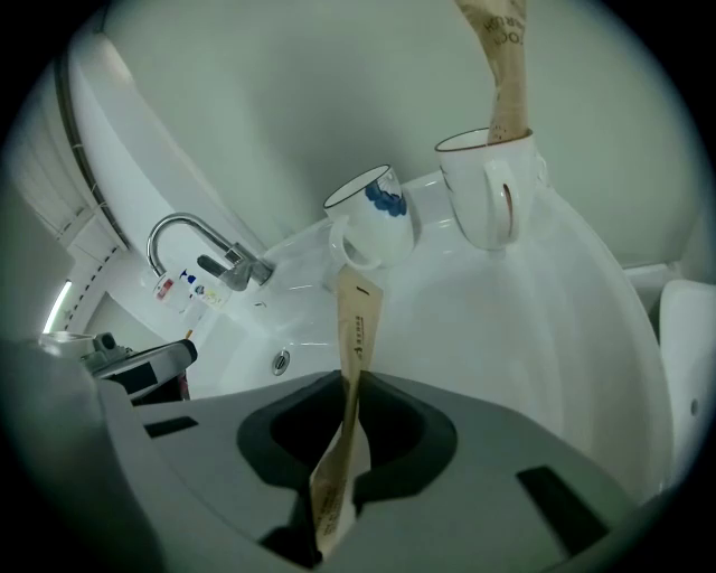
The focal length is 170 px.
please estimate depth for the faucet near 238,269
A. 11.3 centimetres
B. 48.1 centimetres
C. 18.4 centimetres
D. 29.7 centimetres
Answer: D. 29.7 centimetres
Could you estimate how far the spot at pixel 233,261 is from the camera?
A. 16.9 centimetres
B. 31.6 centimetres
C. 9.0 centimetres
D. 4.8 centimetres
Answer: B. 31.6 centimetres
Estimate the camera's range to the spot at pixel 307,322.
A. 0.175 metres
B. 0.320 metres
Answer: B. 0.320 metres
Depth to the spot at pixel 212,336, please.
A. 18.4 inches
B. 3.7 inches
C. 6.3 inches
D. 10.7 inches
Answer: A. 18.4 inches
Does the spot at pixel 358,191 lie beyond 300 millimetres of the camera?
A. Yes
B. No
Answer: B. No
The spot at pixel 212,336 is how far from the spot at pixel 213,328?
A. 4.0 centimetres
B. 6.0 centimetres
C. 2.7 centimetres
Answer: C. 2.7 centimetres
